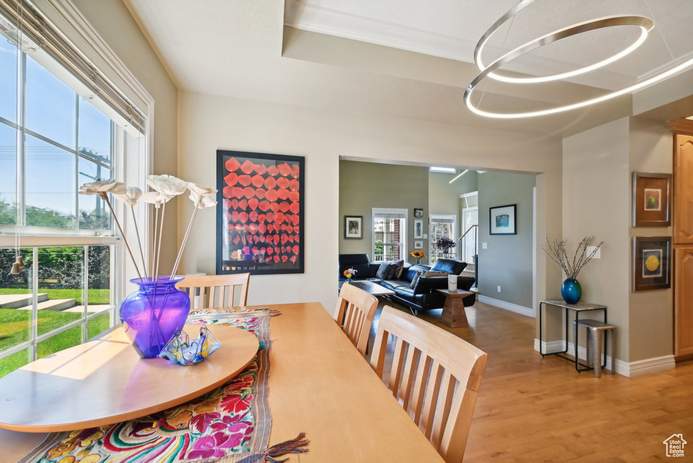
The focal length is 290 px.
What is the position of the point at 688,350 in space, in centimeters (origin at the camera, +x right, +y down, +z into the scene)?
(345, 121, 296)

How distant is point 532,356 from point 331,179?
280 centimetres

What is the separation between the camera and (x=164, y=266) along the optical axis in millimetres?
2039

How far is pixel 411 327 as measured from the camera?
0.86 meters

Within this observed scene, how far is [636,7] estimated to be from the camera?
5.89ft

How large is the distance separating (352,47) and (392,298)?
4.53 meters

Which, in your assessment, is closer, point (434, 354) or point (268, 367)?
point (434, 354)

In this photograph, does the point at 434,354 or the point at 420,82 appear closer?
the point at 434,354

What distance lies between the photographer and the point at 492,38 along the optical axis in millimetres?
2102

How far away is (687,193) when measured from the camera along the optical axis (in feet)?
9.74

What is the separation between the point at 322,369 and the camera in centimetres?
91

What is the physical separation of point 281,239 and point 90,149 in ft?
4.42

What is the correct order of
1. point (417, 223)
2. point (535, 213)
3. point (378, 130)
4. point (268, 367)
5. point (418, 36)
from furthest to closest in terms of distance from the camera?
point (417, 223) > point (535, 213) > point (378, 130) > point (418, 36) > point (268, 367)

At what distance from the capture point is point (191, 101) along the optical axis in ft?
7.70

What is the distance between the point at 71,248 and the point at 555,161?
4.18 metres

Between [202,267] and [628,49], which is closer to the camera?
[628,49]

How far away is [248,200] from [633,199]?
346 cm

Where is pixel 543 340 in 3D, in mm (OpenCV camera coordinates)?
(2159, 1189, 3209)

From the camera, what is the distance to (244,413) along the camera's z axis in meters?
0.68

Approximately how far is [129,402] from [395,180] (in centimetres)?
736

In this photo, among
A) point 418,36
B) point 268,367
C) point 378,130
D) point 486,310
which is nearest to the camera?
point 268,367

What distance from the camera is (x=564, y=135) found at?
3.25 m

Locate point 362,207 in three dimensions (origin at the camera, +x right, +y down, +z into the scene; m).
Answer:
(0.40, -0.60, 7.30)
